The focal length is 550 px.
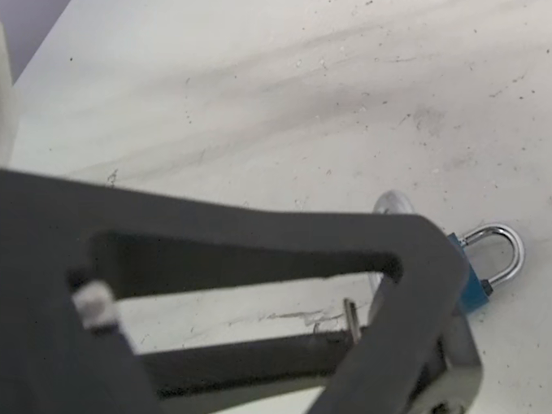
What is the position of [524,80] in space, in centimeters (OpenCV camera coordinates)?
(14.8, -7.1, 29.9)

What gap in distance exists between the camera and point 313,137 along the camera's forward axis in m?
0.360

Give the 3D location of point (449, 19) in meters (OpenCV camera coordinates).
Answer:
(0.117, -0.118, 0.345)

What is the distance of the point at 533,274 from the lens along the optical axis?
10.07 inches

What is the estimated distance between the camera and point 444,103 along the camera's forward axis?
0.320m

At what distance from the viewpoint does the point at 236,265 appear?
0.090m

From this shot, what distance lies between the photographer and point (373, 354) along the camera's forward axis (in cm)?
8.0

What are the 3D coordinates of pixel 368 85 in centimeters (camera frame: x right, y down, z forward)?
(6.4, -7.6, 35.4)

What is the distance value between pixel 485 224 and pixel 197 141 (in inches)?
8.54

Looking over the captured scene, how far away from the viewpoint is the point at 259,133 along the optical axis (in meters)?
0.384

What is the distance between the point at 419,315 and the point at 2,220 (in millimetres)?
60

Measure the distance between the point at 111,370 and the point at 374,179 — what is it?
273 millimetres

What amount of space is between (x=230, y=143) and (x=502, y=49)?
19.2 cm

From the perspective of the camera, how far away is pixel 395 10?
1.214 feet

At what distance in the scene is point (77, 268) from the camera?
7.2cm

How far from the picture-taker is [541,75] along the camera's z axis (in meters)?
0.295
